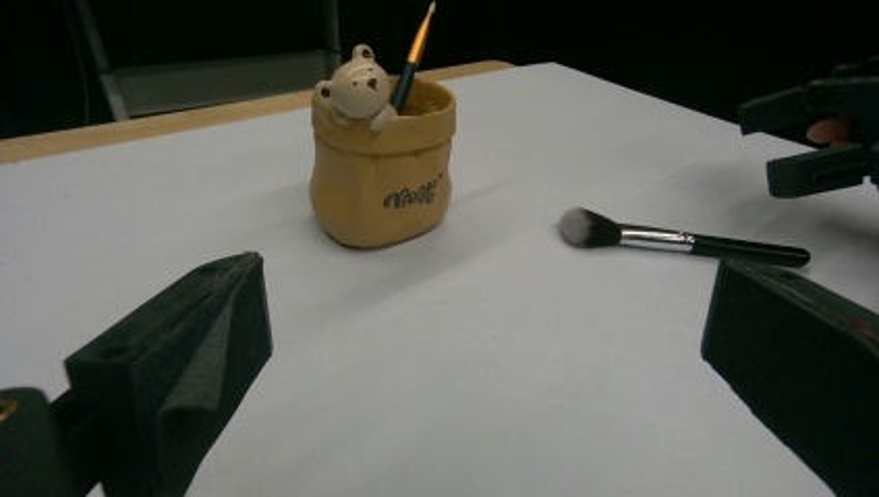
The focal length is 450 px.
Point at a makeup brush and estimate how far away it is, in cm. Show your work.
Pixel: (672, 241)
Edges: (558, 225), (797, 247)
Apparent size = √((797 − 558)² + (247 − 225)²) = 240 px
Real size ≈ 15.0 cm
Distance from the camera = focal length × real size ÷ apparent size = 450 × 15.0 ÷ 240 = 28.1 cm
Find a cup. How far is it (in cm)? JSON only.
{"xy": [382, 177], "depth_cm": 23.2}
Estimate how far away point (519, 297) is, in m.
0.239
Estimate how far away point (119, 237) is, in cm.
25.1
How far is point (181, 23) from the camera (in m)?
1.376
